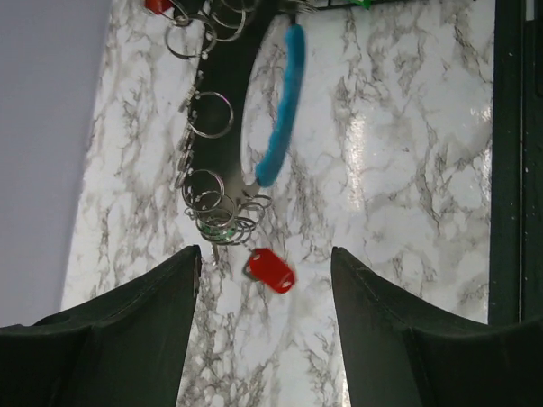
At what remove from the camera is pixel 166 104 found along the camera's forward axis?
0.659 metres

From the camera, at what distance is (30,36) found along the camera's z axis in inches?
23.89

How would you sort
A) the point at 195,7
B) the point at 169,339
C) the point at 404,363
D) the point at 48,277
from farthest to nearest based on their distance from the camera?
1. the point at 48,277
2. the point at 195,7
3. the point at 169,339
4. the point at 404,363

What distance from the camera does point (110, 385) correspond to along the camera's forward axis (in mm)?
72

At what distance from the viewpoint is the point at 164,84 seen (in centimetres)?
66.9

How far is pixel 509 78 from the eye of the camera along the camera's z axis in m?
0.469

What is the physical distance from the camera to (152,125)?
662 millimetres

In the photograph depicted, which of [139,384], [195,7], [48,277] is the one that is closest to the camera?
[139,384]

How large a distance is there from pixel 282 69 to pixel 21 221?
0.511 metres

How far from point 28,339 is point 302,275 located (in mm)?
485

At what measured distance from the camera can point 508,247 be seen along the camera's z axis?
1.439 feet

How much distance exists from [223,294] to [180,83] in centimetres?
39.0

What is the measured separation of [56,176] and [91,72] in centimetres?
22.6

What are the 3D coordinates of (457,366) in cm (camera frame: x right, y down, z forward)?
(2.6, 2.3, 4.9)

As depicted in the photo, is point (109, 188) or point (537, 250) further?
point (109, 188)

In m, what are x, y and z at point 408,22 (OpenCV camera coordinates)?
(0.206, -0.272, 0.527)

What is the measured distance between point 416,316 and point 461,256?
436 mm

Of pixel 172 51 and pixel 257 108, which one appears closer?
pixel 257 108

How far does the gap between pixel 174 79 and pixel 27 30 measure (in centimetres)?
24.4

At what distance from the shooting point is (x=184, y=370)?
56.0 centimetres

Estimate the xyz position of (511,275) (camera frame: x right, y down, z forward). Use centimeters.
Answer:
(30.3, 9.2, 43.2)

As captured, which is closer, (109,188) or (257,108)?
(257,108)

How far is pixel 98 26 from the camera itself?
734 mm
